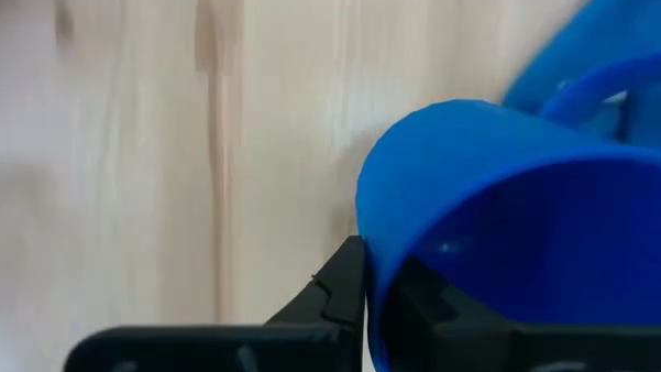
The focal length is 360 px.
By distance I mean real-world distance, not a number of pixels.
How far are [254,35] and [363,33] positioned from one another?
55 millimetres

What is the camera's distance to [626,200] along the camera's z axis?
10.7 cm

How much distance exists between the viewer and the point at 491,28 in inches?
7.37

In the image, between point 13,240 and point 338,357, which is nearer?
point 338,357

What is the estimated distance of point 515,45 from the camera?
189 mm

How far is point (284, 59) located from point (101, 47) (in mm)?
88

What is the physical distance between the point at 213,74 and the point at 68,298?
136mm

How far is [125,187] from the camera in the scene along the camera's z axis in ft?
0.588

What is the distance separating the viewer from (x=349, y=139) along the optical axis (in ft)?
0.611

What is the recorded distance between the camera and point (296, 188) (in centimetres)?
18.6

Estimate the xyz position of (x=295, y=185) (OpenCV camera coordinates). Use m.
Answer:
(-0.018, 0.000, 0.186)

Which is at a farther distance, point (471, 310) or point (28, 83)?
point (28, 83)

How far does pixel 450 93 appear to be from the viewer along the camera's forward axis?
0.188 metres

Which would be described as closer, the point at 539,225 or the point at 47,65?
the point at 539,225

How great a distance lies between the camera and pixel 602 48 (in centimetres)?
17.6

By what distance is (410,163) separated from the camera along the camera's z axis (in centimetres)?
10.2

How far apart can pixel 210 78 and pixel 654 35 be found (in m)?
0.222

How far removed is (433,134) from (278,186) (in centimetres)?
9.7

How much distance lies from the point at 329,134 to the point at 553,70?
0.119m

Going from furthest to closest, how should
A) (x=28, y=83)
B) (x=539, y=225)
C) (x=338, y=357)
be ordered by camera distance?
(x=28, y=83), (x=539, y=225), (x=338, y=357)

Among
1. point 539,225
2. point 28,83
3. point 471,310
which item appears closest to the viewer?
point 471,310

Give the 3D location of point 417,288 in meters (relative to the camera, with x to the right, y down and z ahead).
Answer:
(0.017, 0.021, 0.071)

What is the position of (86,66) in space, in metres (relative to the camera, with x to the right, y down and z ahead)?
(-0.118, -0.058, 0.173)
